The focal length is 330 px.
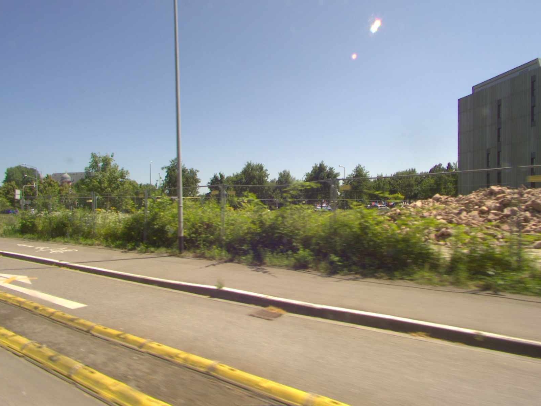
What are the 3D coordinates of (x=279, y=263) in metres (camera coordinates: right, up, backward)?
(0.22, -1.39, -7.97)

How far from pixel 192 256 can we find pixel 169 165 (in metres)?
57.7

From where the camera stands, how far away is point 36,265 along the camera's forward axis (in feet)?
30.1

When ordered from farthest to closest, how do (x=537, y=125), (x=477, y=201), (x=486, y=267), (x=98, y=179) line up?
(x=537, y=125) → (x=98, y=179) → (x=477, y=201) → (x=486, y=267)

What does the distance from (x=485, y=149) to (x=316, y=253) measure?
72.1 metres

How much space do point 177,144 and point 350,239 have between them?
5698mm

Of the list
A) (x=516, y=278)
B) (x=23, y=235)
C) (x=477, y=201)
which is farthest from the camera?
(x=23, y=235)

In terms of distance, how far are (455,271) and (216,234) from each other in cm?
656

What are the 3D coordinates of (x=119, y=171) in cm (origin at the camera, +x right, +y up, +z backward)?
(-1155, 228, -2553)

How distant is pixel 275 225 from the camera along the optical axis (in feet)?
29.1

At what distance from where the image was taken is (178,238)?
10.7 m

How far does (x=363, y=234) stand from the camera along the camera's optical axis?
24.4 feet

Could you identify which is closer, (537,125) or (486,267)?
(486,267)

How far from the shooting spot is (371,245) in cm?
718

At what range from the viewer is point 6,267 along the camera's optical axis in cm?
876

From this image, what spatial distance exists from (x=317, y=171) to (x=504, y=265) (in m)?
64.8

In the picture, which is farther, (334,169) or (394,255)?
(334,169)

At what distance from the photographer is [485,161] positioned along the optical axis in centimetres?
6556

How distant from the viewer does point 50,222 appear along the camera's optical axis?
15524 mm

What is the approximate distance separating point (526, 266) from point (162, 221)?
988 centimetres

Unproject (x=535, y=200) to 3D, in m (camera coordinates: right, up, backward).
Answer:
(10.31, 0.11, -12.79)

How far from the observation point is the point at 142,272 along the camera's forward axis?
7.66 metres

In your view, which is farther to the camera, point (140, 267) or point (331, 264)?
point (140, 267)
